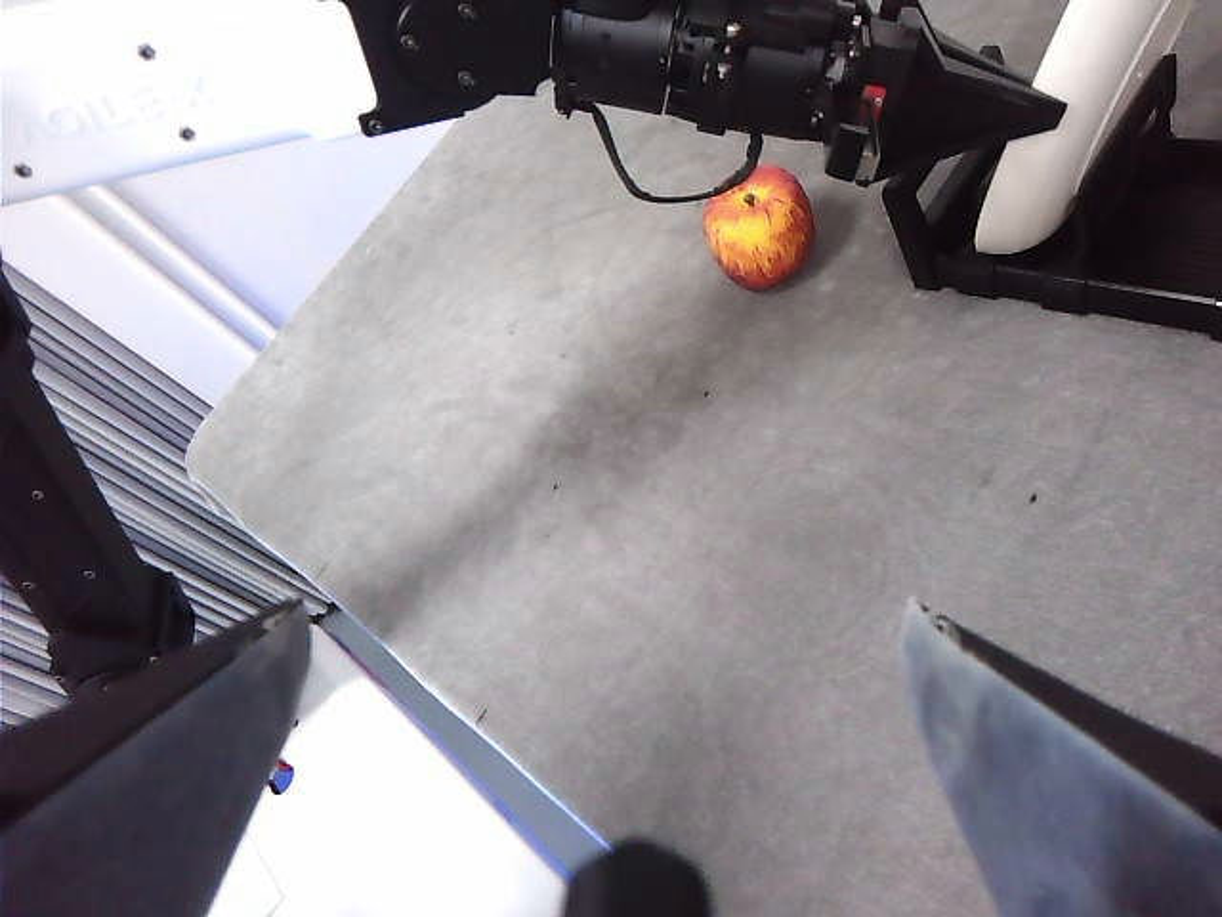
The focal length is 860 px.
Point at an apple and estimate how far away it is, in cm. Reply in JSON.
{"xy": [757, 224], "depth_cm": 53.8}
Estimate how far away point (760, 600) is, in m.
0.46
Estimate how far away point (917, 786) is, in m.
0.38
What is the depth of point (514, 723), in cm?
50.0
